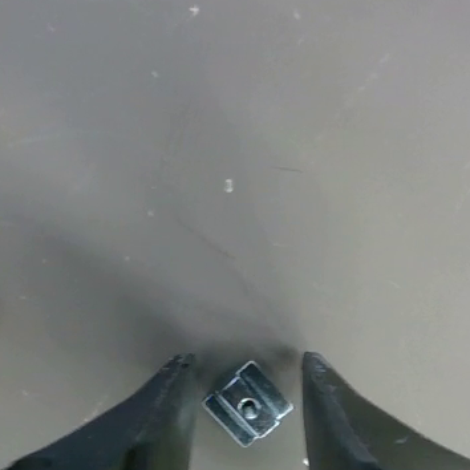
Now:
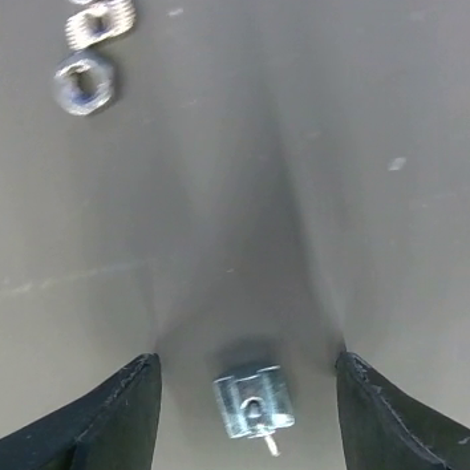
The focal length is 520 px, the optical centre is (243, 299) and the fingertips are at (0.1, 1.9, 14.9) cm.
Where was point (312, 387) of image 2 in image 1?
[291, 386]
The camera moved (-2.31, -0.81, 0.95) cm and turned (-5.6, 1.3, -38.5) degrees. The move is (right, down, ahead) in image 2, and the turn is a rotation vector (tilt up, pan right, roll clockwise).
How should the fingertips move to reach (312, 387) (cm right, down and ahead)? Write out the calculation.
Match in image 1: (291, 386)
Lens distortion: small
With the camera's turn undone = (291, 386) rotated by (5.6, -1.3, 38.5) degrees = (232, 345)
Shift in x = 232 - 312 = -80 px
Pixels from centre = 232 - 243 = -11 px
Depth = (focal length × move right - pixels from centre × move ahead) / shift = (520 × (-2.31) - (-11) × 0.95) / (-80) = (-1201.2 - (-10.45)) / (-80) = -1190.75 / (-80) = 14.9 cm
Right of the camera = (x - centre x) × depth / focal length = (312 - 243) × 14.9 / 520 = 2.0 cm
Down from the camera = (y - centre y) × depth / focal length = (387 - 299) × 14.9 / 520 = 2.5 cm
From the fingertips = (right, down, depth) - fingertips = (2.0, 2.5, 14.9) - (0.1, 1.9, 14.9) = (1.9, 0.6, 0.0) cm
Is that point where the fingertips would close? yes
